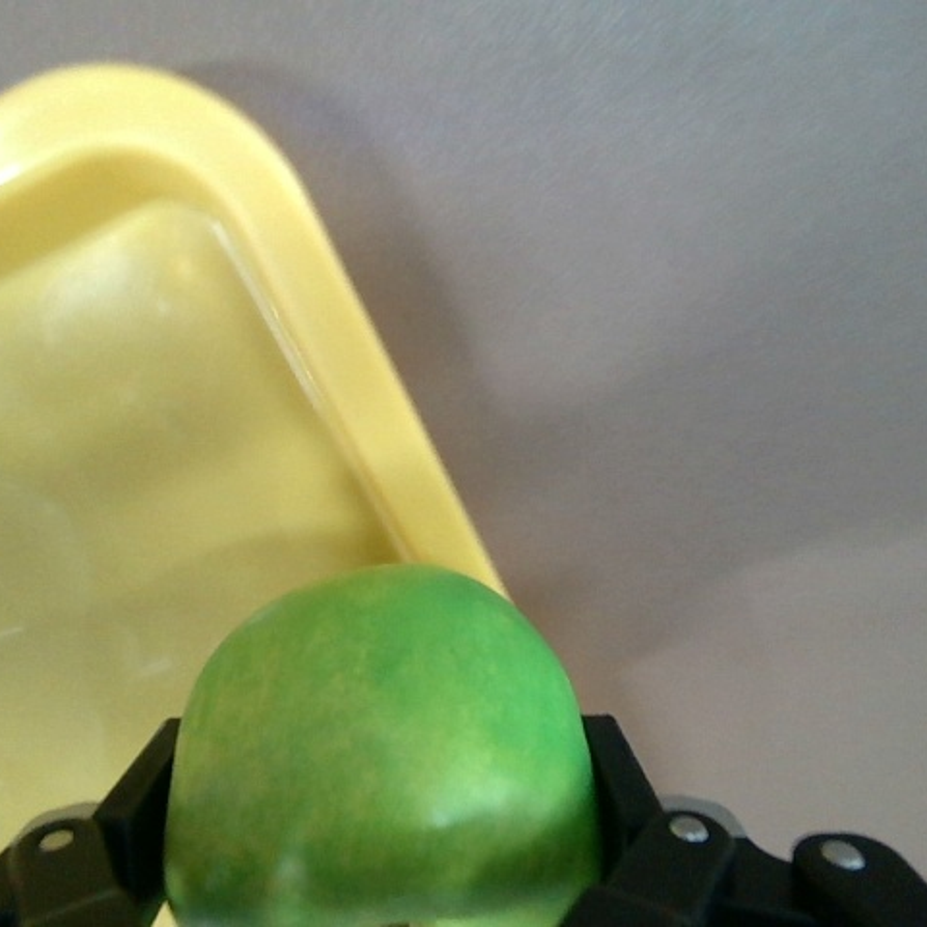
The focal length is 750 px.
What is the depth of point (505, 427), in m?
0.192
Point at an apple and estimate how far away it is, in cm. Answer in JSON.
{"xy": [383, 763], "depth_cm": 11.0}
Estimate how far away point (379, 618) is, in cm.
12.9
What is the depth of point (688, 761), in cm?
24.0
